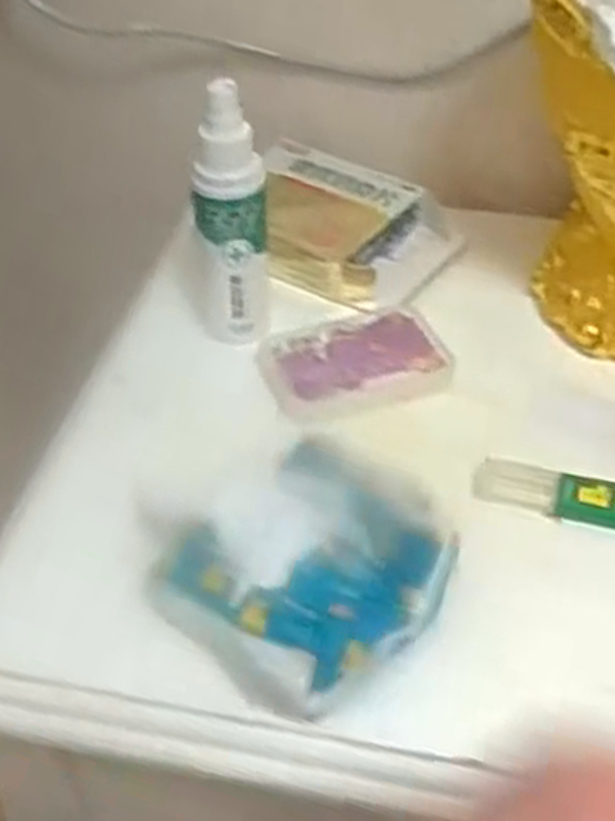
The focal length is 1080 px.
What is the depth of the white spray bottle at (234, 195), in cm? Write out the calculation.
Endpoints: (224, 78), (232, 343)
Actual size ≈ 13.7 cm
Size in the image = √((232 - 224)² + (343 - 78)²) = 265 px
Depth = focal length · actual size / size in the image = 1080 · 13.7 / 265 = 55.8 cm
